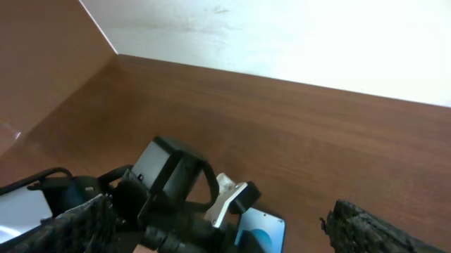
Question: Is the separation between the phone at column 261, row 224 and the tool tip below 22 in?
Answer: yes

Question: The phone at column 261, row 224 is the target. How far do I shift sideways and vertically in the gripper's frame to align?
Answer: right: 2.3 in and down: 8.9 in

